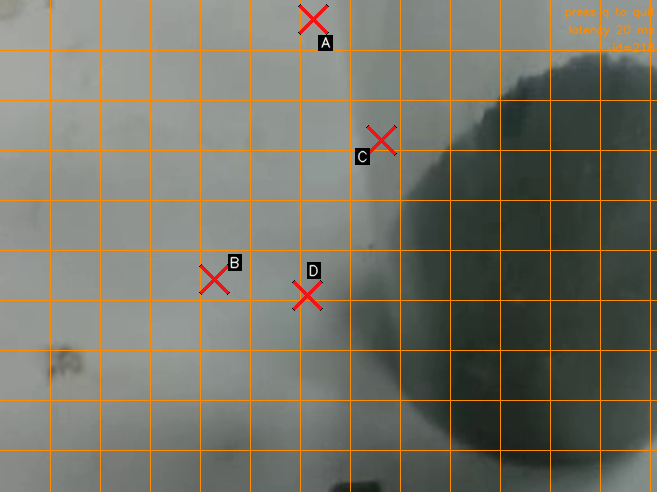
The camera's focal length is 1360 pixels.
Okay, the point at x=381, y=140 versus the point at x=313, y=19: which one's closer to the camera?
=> point at x=381, y=140
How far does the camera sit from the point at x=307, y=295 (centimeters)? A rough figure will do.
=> 28
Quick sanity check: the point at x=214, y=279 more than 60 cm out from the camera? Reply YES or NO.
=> NO
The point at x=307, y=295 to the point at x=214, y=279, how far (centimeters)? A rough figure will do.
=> 2
